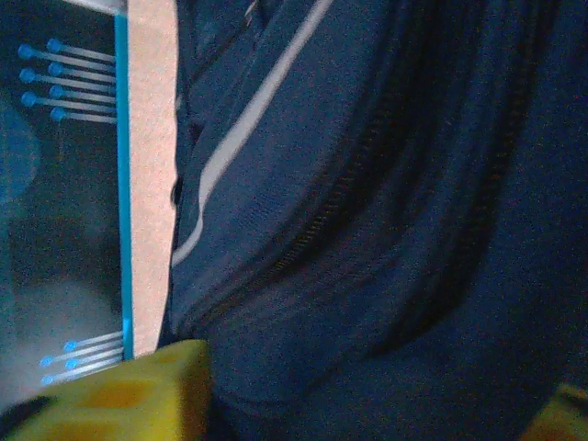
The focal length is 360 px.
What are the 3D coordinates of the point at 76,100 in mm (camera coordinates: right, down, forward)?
(-388, -220, 633)

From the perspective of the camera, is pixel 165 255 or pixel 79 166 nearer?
pixel 165 255

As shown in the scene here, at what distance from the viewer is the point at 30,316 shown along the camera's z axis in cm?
63.6

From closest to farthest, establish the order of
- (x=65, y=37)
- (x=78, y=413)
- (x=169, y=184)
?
(x=78, y=413) < (x=169, y=184) < (x=65, y=37)

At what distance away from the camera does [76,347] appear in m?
0.695

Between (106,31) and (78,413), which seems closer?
(78,413)

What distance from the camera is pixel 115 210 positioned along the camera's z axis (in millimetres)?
708

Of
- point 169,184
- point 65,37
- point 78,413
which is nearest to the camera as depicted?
point 78,413

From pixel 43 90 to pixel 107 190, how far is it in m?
0.194

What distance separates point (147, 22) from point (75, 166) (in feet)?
0.953

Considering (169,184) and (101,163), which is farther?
(101,163)

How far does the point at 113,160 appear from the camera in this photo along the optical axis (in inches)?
27.20

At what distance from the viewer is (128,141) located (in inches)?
25.93

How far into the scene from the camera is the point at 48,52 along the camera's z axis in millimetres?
594

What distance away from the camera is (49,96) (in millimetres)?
605

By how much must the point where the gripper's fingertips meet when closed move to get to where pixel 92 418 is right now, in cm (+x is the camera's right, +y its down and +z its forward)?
(-3.4, -0.3, -3.5)

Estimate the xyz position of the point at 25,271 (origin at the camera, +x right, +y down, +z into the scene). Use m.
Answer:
(-0.471, 0.083, 0.621)

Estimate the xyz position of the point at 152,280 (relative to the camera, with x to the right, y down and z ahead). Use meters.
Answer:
(-0.231, 0.092, 0.582)

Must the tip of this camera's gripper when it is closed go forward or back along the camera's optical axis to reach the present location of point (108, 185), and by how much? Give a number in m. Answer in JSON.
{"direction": "forward", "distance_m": 0.598}

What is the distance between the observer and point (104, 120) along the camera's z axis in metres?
0.669

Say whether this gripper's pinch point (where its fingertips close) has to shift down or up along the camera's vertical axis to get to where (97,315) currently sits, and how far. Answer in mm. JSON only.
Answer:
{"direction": "down", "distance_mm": 148}

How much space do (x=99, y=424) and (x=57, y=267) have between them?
718 millimetres

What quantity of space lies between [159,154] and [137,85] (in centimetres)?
13.9

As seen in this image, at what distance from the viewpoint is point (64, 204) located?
0.646 m

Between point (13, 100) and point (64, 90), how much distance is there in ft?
0.254

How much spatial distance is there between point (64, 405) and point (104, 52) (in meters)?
0.748

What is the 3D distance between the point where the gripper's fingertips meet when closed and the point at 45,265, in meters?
0.709
